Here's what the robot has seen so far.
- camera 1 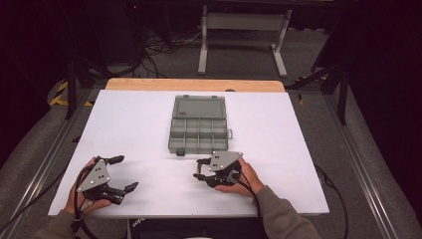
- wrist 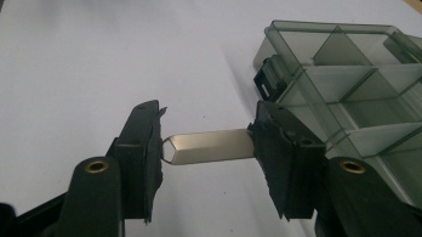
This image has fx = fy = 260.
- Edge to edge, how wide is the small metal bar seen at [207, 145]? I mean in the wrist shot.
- I'd say 10mm.
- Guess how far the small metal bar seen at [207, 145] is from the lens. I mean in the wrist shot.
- 90mm, roughly.
